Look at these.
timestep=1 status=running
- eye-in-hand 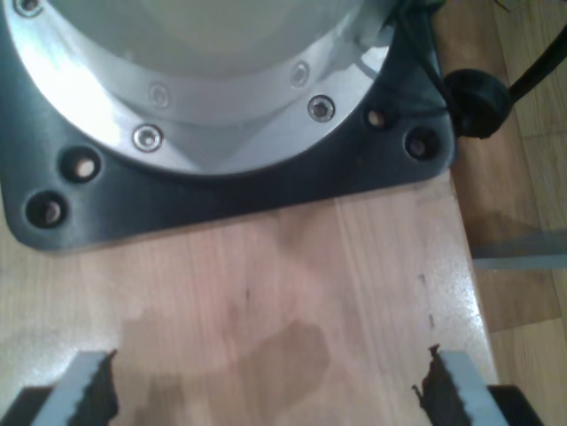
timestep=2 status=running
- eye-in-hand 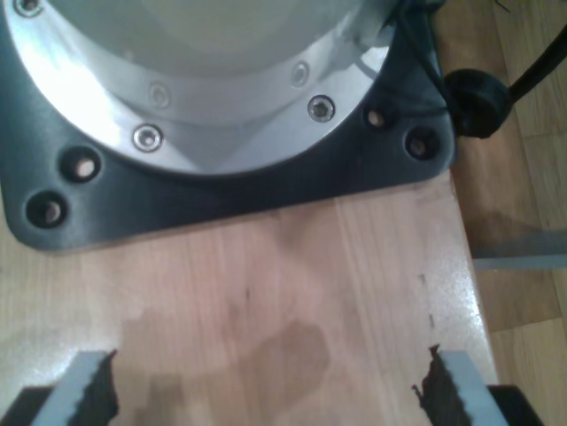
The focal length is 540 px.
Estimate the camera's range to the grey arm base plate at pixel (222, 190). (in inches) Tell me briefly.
6.4 inches.
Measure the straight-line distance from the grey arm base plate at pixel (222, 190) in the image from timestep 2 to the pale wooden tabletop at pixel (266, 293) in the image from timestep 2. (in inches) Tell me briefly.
My estimate is 1.6 inches.
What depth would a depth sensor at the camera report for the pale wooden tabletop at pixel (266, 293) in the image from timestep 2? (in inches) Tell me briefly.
Looks like 7.1 inches.
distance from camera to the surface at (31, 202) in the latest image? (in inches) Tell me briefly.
6.6 inches from the camera.
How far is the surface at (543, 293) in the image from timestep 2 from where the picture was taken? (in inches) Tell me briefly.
Maybe 38.6 inches.
